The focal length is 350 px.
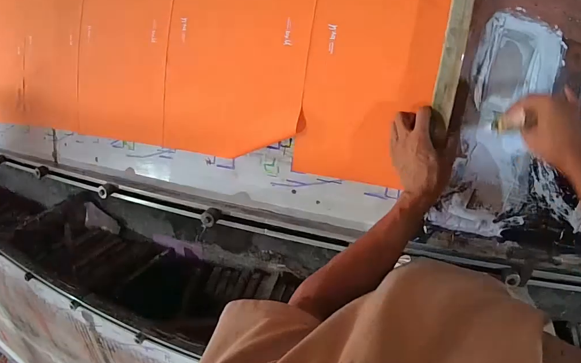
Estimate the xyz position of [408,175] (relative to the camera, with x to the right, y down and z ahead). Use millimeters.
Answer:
(175, -9, 502)

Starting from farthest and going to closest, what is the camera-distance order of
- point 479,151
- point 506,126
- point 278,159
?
point 278,159 > point 479,151 > point 506,126

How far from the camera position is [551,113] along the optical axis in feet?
1.14

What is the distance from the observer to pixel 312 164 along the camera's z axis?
63.3 cm

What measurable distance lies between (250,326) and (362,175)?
37.1 cm

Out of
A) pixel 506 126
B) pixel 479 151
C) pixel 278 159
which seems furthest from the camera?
pixel 278 159

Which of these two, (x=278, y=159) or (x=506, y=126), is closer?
(x=506, y=126)

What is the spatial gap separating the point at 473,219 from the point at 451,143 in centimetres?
16.6

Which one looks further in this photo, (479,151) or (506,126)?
(479,151)

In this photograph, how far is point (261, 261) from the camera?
164.9 cm

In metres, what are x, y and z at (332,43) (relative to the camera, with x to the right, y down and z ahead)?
(0.062, -0.229, 0.551)

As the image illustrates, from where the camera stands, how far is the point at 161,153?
72.2 centimetres

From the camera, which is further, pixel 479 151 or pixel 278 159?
pixel 278 159

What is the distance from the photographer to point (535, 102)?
0.37 meters

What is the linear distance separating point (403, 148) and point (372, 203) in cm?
14.4

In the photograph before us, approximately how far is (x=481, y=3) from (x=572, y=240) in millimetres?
473

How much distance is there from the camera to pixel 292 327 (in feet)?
1.03

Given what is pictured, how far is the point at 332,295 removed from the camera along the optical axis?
0.41 meters

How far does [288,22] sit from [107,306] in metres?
0.94

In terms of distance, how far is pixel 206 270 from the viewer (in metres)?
1.63

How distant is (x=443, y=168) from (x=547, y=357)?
0.32m

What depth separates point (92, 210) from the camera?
1.90 metres

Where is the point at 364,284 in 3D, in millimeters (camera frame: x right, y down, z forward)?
(89, 127, 414)
